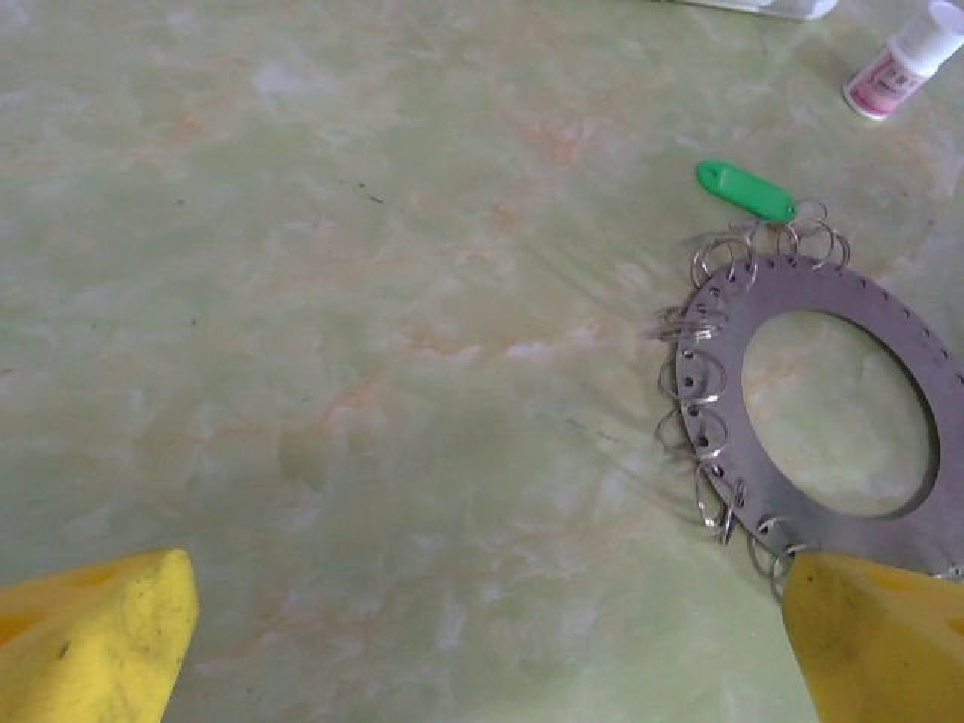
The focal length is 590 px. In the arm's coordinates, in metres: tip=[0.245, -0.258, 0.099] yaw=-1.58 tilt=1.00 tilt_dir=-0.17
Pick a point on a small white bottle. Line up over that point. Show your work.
Small white bottle: at (901, 73)
Spot straight below the gripper: (417, 595)
Error right in the image ≈ 0.224 m
Error up in the image ≈ 0.248 m
Image right, in the arm's axes = (cos(yaw), sin(yaw)) = (cos(-1.58), sin(-1.58)) = (-0.009, -1.000)
Image up, in the arm's axes = (-sin(yaw), cos(yaw)) = (1.000, -0.009)
Move = error right × image right + error up × image up = 0.224 × (-0.009, -1.000) + 0.248 × (1.000, -0.009) = (0.246, -0.226) m
Goal = tip + move = (0.245, -0.258) + (0.246, -0.226) = (0.491, -0.484) m
Distance to move = √(0.246² + (-0.226)²) = 0.334 m
Lined up already (within 0.02 m)? 0.334 ≥ 0.02, so no
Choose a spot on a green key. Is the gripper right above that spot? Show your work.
Green key: at (746, 192)
Spot straight below the gripper: (417, 595)
Error right in the image ≈ 0.137 m
Error up in the image ≈ 0.173 m
Image right, in the arm's axes = (cos(yaw), sin(yaw)) = (cos(-1.58), sin(-1.58)) = (-0.009, -1.000)
Image up, in the arm's axes = (-sin(yaw), cos(yaw)) = (1.000, -0.009)
Move = error right × image right + error up × image up = 0.137 × (-0.009, -1.000) + 0.173 × (1.000, -0.009) = (0.172, -0.139) m
Goal = tip + move = (0.245, -0.258) + (0.172, -0.139) = (0.417, -0.397) m
Distance to move = √(0.172² + (-0.139)²) = 0.221 m
Lined up (within 0.02 m)? 0.221 ≥ 0.02, so no
